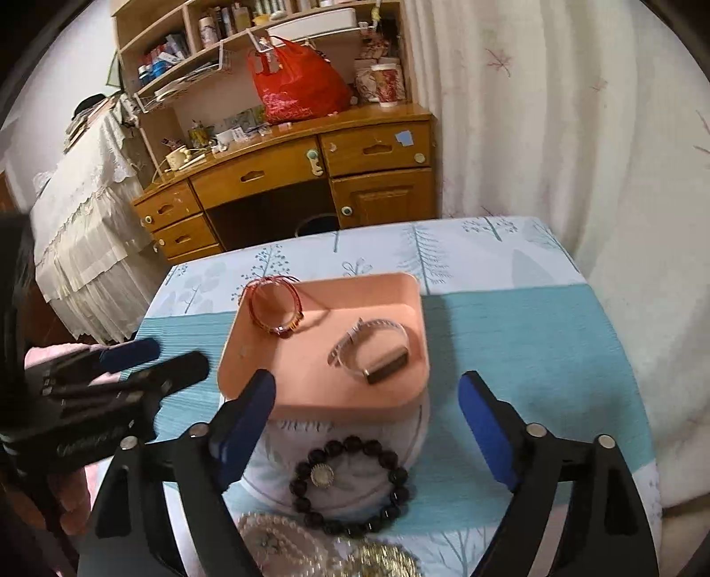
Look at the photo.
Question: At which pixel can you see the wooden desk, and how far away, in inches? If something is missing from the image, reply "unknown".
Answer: column 288, row 173, 32.3 inches

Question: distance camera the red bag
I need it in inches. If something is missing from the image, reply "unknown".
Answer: 28.0

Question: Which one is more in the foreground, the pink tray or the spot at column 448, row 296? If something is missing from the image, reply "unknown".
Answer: pink tray

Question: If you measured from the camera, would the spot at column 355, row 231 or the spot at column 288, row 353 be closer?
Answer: spot at column 288, row 353

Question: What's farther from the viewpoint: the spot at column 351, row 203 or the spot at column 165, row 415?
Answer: spot at column 351, row 203

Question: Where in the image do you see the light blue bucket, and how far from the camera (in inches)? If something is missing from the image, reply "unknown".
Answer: unknown

